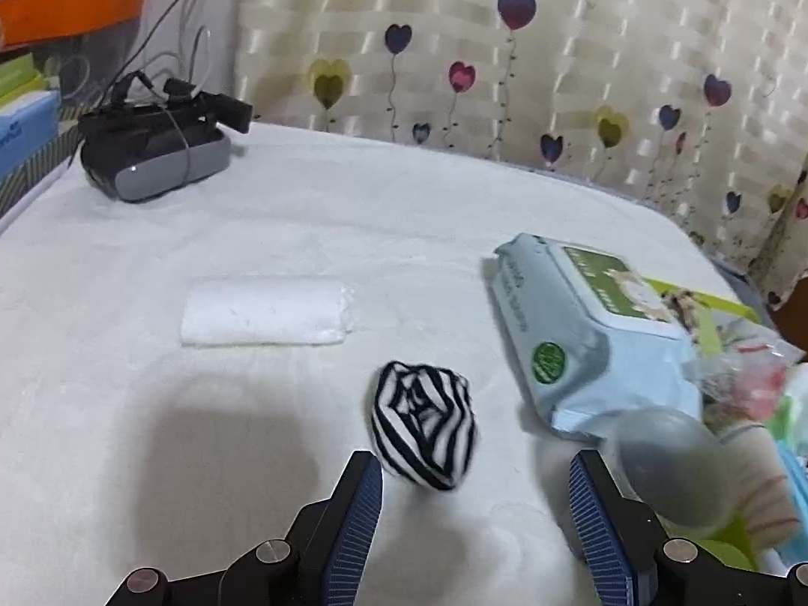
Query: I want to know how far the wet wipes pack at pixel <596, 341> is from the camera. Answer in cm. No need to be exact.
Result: around 23 centimetres
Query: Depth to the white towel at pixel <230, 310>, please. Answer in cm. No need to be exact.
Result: around 23 centimetres
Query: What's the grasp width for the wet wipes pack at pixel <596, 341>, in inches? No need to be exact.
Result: around 4 inches
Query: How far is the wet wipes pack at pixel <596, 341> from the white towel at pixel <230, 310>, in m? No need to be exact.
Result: around 0.20 metres
